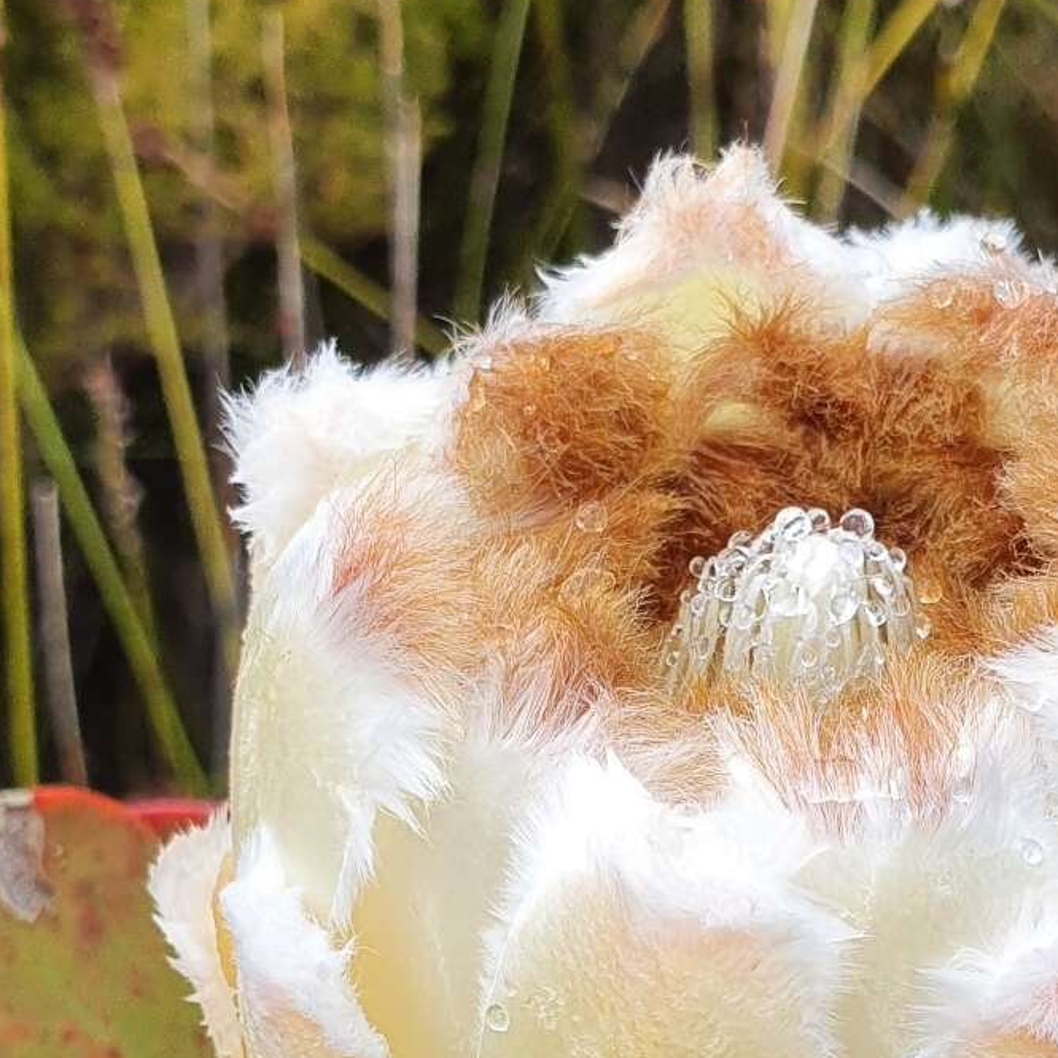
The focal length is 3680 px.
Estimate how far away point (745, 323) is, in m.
0.261
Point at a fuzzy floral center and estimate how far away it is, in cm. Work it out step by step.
Location: (794, 608)
Edges: (667, 648), (907, 576)
Size in pixels = sqrt((907 - 667)^2 + (648 - 576)^2) = 251 px
Actual size: about 1.7 cm
Depth = focal length * actual size / size in pixels = 3680 * 1.7 / 251 = 24.9 cm
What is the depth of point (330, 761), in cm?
23.1
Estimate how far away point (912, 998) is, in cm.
22.4
